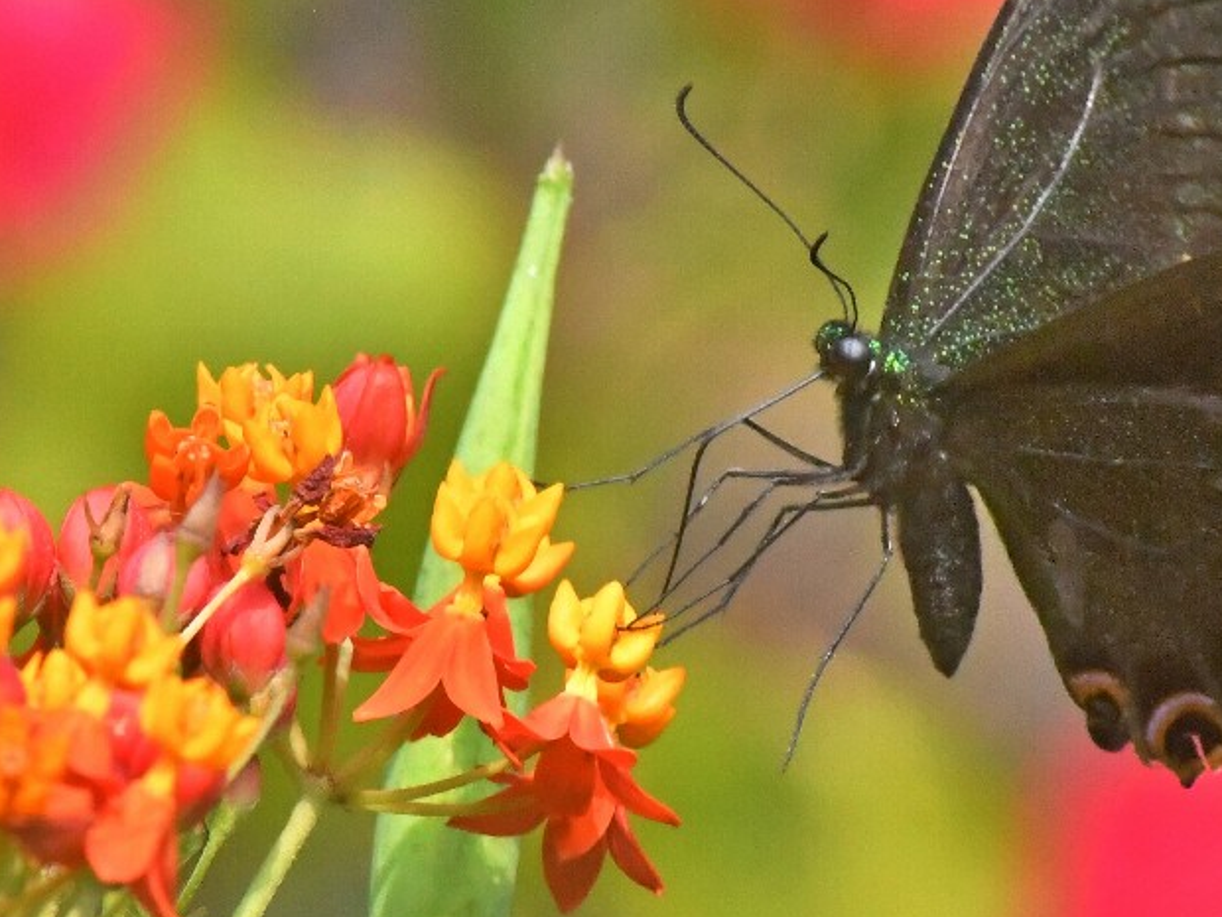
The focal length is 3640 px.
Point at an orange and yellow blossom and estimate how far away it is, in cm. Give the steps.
Pixel: (588, 750)
Opposite edges: (554, 904), (615, 584)
Size in pixels = √((615 − 554)² + (904 − 584)²) = 326 px
Real size ≈ 2.1 cm
Depth = focal length × real size / size in pixels = 3640 × 2.1 / 326 = 23.4 cm
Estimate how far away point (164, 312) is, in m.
0.349
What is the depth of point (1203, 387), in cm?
30.1
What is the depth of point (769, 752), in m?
0.348
